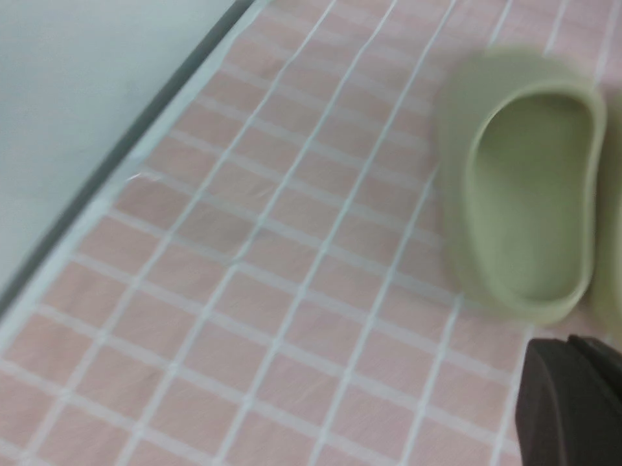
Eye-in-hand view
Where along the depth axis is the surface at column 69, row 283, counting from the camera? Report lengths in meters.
0.382 meters

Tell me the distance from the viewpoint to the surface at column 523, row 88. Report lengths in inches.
15.0 inches

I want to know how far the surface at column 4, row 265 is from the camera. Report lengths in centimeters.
39.6 centimeters

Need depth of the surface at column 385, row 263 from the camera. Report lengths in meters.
0.397 meters

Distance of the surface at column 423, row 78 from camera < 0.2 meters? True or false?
false

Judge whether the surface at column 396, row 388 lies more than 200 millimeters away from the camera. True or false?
true

